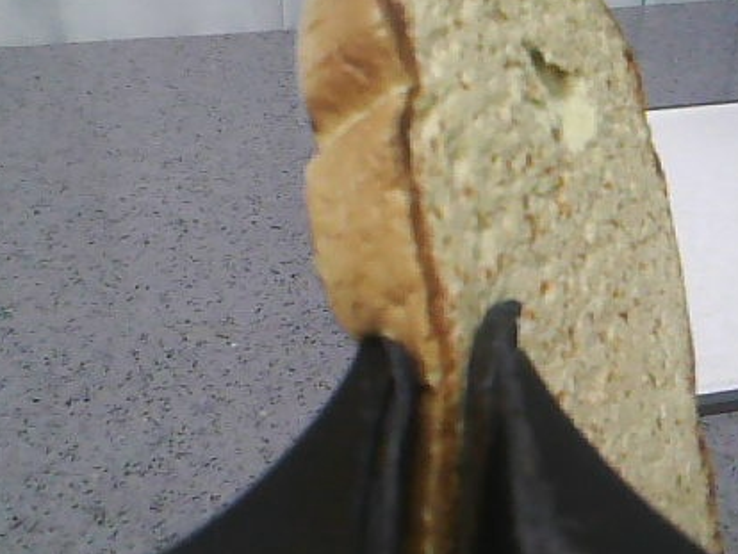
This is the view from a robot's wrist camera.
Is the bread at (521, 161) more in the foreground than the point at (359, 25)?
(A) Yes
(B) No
(B) No
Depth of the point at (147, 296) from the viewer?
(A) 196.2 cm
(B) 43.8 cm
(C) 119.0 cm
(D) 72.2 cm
(B) 43.8 cm
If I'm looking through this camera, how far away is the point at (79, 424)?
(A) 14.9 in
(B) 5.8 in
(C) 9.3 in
(A) 14.9 in
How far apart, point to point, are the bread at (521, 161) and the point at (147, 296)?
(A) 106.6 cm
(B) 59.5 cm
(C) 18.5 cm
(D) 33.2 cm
(D) 33.2 cm
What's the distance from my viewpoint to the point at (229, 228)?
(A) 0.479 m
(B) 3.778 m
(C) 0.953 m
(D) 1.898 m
(A) 0.479 m
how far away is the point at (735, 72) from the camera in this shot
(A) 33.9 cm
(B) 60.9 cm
(B) 60.9 cm
